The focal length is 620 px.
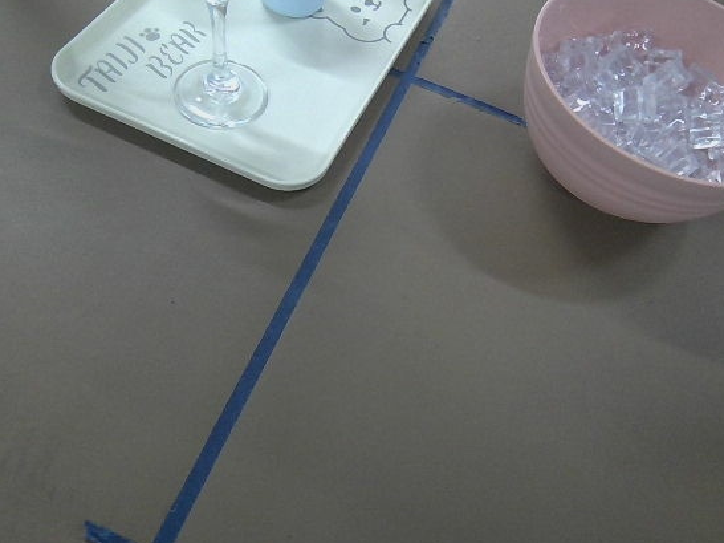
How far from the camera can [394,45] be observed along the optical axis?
1.751ft

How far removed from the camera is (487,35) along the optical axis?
0.562 metres

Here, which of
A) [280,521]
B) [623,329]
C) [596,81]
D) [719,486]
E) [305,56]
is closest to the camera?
[280,521]

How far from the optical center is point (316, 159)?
0.456 m

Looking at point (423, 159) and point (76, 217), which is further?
point (423, 159)

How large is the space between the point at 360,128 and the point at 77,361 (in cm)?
26.3

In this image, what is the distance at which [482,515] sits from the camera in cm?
34.3

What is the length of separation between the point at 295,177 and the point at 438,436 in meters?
0.207

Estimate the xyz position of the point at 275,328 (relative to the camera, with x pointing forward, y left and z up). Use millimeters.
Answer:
(384, 54, -36)

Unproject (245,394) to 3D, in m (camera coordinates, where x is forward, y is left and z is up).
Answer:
(0.359, 0.068, -0.072)

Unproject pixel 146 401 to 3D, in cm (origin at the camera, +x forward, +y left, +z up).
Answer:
(35.0, 12.3, -7.4)

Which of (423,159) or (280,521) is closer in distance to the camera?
(280,521)

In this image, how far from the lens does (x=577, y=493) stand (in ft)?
1.170

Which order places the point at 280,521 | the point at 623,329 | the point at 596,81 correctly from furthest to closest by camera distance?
the point at 596,81
the point at 623,329
the point at 280,521

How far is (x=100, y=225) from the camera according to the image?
0.404 meters

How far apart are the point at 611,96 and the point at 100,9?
407 millimetres

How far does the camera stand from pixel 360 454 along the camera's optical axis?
351mm

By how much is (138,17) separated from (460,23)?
0.278 meters

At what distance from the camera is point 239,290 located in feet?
1.294

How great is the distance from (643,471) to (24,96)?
49.1cm

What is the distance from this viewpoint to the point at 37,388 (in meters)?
0.344

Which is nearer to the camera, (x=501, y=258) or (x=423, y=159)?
(x=501, y=258)

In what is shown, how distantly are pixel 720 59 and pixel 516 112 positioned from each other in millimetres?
157
